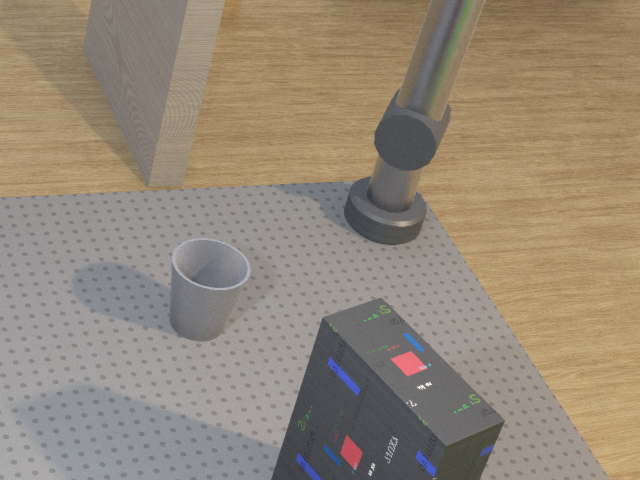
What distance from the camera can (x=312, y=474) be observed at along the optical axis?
56.27 inches

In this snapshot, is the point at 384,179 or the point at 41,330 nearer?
the point at 41,330

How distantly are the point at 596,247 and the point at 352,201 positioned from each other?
5.349 feet

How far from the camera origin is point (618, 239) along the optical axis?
3402 millimetres

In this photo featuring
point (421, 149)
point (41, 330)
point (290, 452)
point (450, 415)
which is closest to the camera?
point (450, 415)

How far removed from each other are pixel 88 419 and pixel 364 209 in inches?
18.19

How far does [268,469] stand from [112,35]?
1933mm

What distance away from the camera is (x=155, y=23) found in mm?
3049

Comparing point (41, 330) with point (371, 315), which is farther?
point (41, 330)

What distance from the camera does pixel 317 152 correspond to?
3389 millimetres

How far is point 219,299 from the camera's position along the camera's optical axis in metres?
1.578

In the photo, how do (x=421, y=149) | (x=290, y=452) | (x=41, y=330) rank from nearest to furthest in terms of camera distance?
(x=290, y=452) < (x=41, y=330) < (x=421, y=149)

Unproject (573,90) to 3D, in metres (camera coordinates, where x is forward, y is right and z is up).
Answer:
(3.863, 0.620, 0.365)

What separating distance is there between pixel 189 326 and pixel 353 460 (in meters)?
0.302

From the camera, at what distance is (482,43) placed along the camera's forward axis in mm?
3939

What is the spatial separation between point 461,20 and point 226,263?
0.356 m

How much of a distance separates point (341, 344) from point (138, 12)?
1902 mm

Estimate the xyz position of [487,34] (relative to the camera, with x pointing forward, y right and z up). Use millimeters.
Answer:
(3982, 422, 518)

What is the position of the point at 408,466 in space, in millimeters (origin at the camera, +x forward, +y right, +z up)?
(1317, 74, -189)

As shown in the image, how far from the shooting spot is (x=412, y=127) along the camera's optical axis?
5.695ft

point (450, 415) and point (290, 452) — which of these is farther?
point (290, 452)

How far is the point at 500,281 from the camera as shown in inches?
125.35

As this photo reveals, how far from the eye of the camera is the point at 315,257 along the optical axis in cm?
177.9
